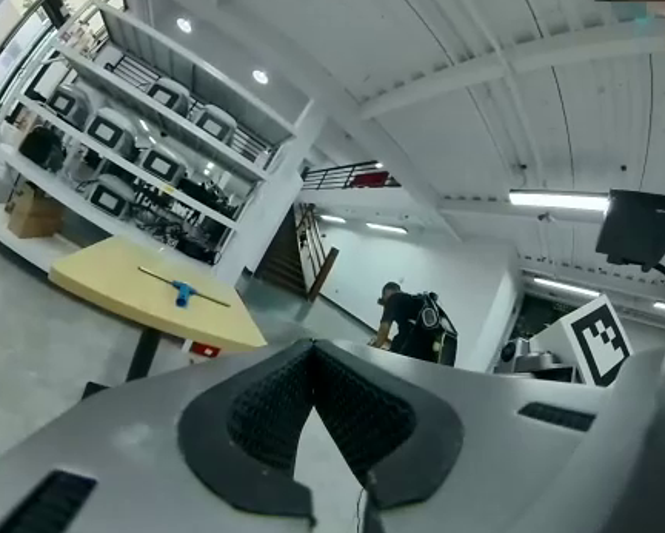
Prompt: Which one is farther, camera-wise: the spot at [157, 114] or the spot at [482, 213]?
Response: spot at [482, 213]

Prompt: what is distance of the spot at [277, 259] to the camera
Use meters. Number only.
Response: 5.05

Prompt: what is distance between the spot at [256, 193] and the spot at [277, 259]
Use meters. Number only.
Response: 3.29

